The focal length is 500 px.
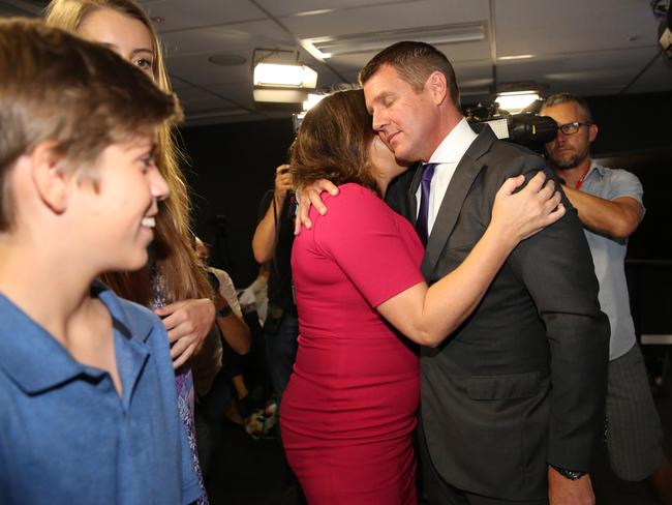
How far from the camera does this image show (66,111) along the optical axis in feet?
1.77

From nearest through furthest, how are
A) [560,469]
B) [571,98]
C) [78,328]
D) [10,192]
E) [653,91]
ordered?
1. [10,192]
2. [78,328]
3. [560,469]
4. [571,98]
5. [653,91]

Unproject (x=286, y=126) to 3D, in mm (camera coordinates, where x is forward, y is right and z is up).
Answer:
(7195, -707, 1810)

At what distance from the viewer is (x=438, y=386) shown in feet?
4.17

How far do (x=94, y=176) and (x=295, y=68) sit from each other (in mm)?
3490

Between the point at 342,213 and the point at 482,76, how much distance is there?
4.27m

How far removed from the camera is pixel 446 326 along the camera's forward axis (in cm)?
112

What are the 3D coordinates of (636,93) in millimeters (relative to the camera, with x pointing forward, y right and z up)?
(6055, 3641, 1924)

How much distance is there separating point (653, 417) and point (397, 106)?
1.75 metres

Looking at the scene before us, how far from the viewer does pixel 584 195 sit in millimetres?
2174

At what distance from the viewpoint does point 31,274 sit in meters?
0.58

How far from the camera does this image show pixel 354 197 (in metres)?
1.25

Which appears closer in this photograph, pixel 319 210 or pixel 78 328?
pixel 78 328

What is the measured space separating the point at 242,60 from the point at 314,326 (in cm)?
340

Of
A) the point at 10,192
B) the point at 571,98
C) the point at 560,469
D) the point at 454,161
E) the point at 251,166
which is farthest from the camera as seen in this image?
the point at 251,166

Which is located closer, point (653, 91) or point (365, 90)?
point (365, 90)

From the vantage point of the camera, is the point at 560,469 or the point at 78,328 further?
the point at 560,469

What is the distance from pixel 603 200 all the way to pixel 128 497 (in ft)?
7.04

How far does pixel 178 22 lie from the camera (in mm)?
3244

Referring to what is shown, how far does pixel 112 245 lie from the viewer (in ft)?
1.96

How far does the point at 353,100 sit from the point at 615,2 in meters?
2.58

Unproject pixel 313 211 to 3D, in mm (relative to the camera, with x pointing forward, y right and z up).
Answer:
(1303, -58, 107)

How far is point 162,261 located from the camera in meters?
1.06
